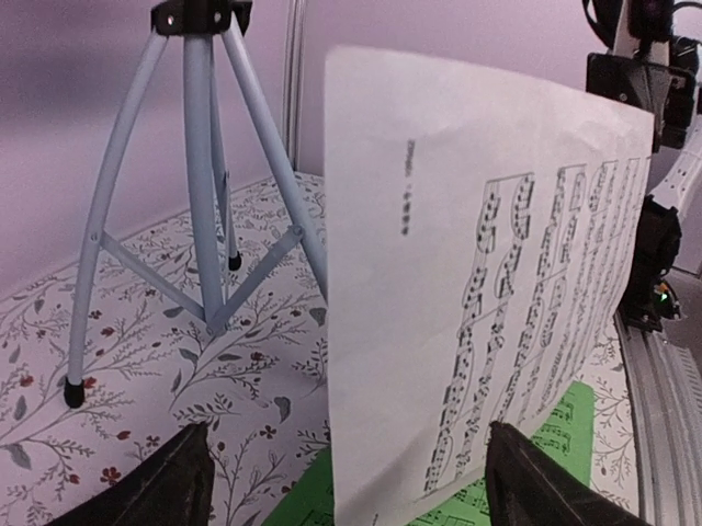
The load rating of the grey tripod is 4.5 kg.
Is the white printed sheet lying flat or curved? The white printed sheet is curved.
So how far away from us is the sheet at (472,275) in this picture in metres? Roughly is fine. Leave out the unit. 0.09
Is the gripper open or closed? It is open.
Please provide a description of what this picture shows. A curved white sheet printed with rows of dark markings stands near two black gripper fingers, above a green item on a floral-patterned surface, with a grey tripod behind and dark equipment at the right.
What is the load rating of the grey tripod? 4.5 kg
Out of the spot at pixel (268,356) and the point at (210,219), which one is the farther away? spot at pixel (268,356)
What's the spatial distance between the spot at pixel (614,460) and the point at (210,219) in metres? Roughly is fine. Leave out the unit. 0.40
